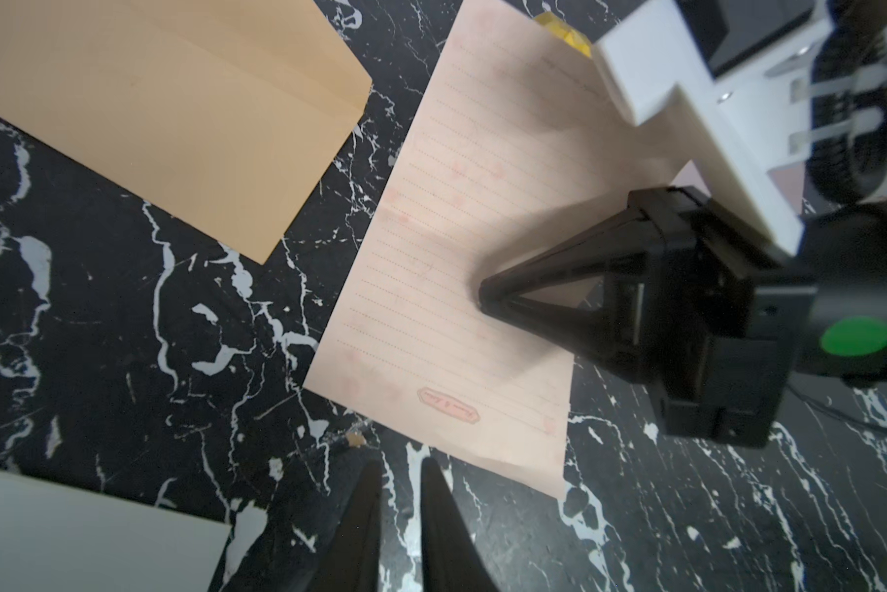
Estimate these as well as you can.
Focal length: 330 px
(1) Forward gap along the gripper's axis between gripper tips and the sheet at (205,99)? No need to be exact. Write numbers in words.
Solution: Thirteen centimetres
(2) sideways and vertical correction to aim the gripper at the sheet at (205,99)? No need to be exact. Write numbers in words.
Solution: Left ten centimetres, up nine centimetres
